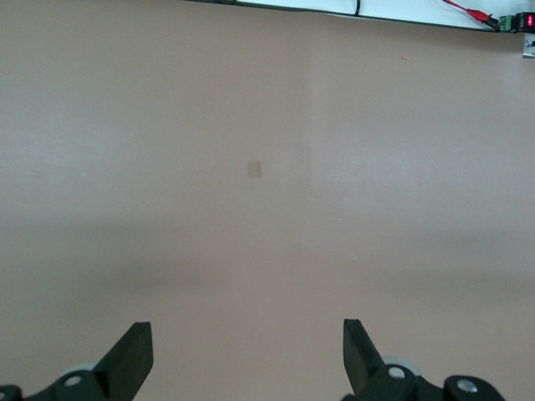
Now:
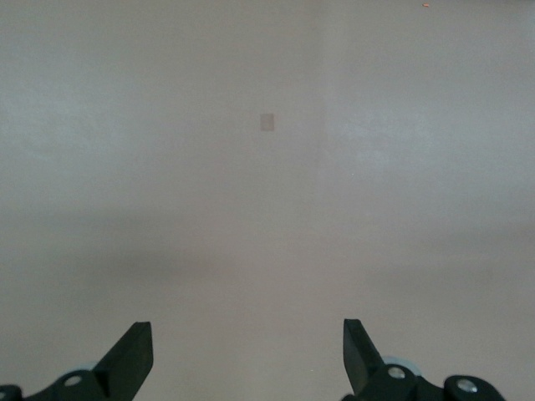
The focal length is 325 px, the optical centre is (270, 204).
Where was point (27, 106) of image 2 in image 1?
[16, 157]
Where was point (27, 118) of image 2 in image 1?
[16, 168]
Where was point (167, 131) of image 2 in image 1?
[156, 179]
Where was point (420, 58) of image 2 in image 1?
[401, 107]
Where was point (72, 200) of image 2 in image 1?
[59, 248]
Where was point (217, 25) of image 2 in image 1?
[205, 77]
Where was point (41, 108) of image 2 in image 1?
[30, 158]
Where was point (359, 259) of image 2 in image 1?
[348, 302]
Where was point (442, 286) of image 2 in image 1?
[431, 328]
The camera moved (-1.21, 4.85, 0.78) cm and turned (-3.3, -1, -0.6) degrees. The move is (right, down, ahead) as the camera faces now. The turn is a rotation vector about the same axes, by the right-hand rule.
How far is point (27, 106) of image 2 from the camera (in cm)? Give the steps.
In image 1: (16, 157)
Lens distortion: small
With the camera's turn undone = (16, 157) rotated by (3.3, 1, 0.6) degrees = (23, 136)
Parallax in y = 136 − 106 = 30 px
Pixels from centre = 136 − 204 = -68 px
Depth = (focal length × move down − pixels from centre × move ahead) ÷ parallax = (325 × 4.85 − (-68) × 0.78) ÷ 30 = (1576.25 − (-53.04)) ÷ 30 = 1629.29 ÷ 30 = 54.3 cm
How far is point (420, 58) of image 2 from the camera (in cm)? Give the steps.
In image 1: (401, 107)
Lens distortion: small
With the camera's turn undone = (401, 107) rotated by (3.3, 1, 0.6) degrees = (411, 87)
Parallax in y = 87 − 58 = 29 px
Pixels from centre = 87 − 204 = -117 px
Depth = (focal length × move down − pixels from centre × move ahead) ÷ parallax = (325 × 4.85 − (-117) × 0.78) ÷ 29 = (1576.25 − (-91.26)) ÷ 29 = 1667.51 ÷ 29 = 57.5 cm
